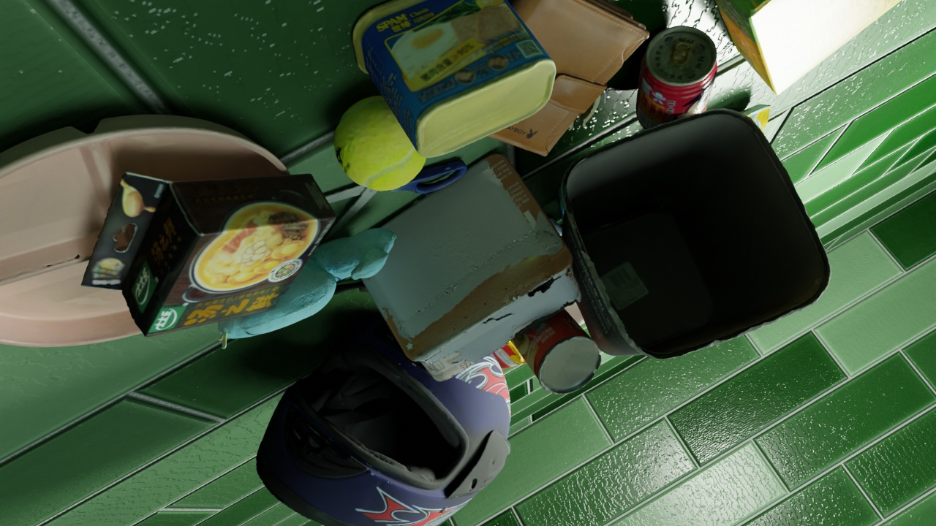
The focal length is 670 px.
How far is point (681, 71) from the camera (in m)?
0.586
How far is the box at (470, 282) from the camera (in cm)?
64.4
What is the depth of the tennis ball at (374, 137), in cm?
46.8
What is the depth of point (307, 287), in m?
0.545
